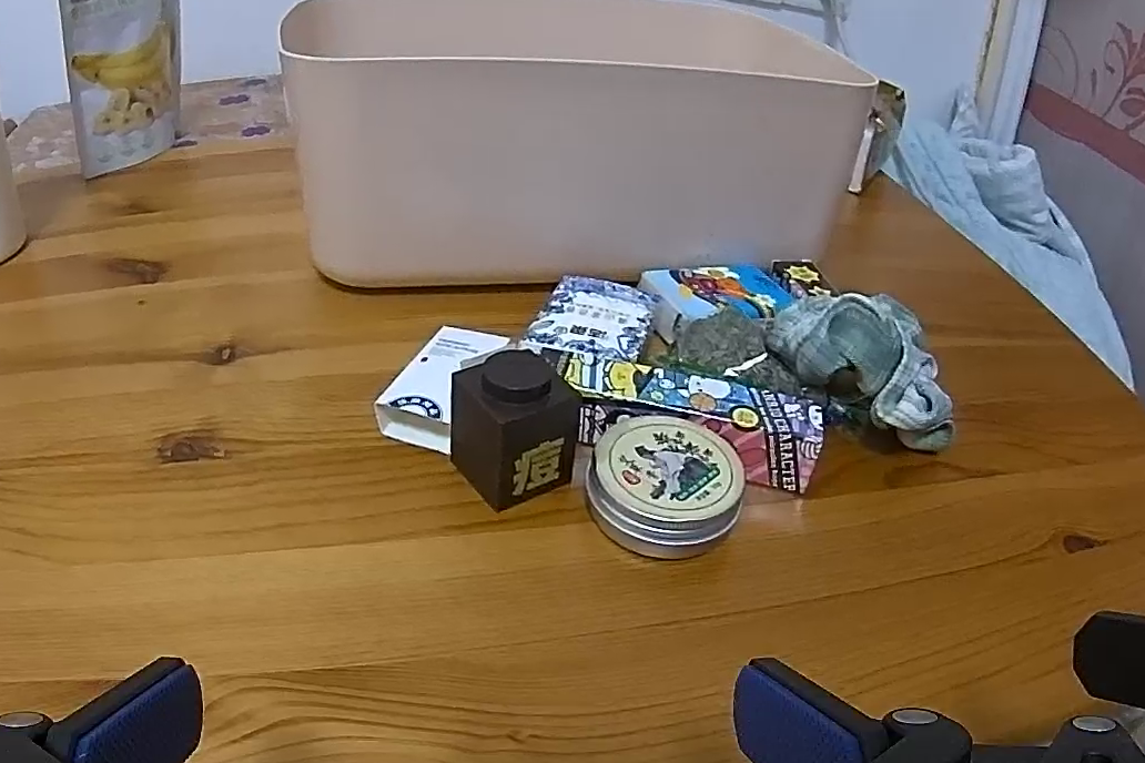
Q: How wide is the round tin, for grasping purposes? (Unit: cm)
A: 5.3 cm or so.
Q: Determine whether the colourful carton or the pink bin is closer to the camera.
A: The colourful carton.
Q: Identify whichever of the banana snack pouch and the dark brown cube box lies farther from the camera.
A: Looks like the banana snack pouch.
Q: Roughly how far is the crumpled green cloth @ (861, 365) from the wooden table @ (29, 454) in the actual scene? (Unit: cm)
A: Close to 33.3 cm.
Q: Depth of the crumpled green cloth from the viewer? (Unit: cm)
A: Roughly 29.7 cm from the viewpoint.
